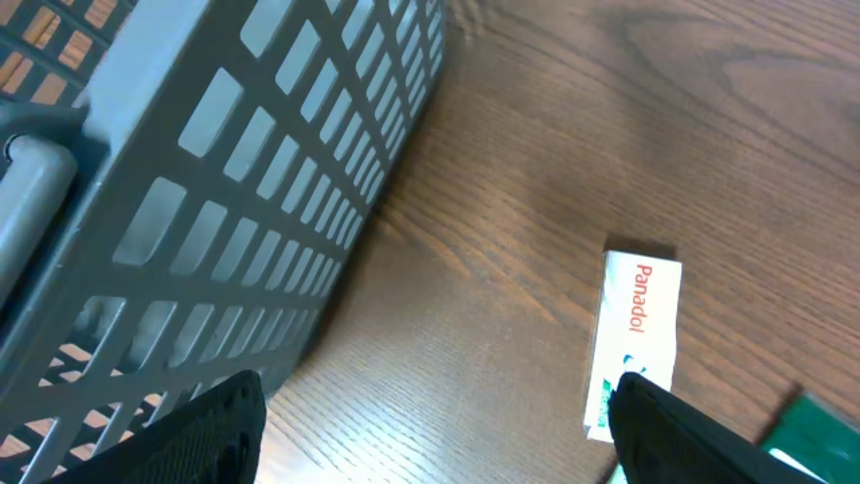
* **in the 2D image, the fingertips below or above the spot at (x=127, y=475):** above
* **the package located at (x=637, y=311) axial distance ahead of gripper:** 17.7 centimetres
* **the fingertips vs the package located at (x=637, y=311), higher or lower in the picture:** lower
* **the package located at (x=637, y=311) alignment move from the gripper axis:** 14.0 centimetres to the right and 10.1 centimetres down
